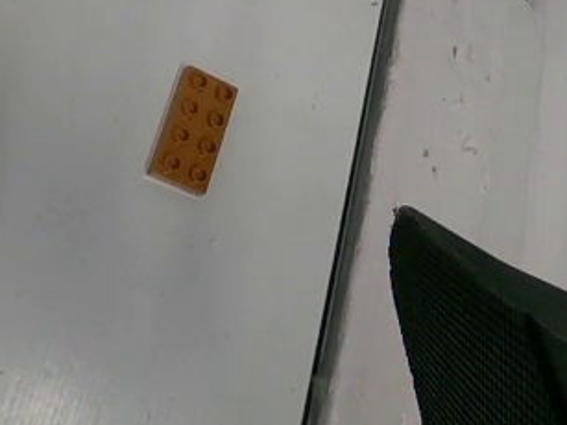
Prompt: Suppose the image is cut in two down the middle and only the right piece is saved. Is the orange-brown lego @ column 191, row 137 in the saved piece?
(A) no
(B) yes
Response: A

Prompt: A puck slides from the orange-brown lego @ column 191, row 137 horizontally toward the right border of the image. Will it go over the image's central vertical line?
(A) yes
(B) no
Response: A

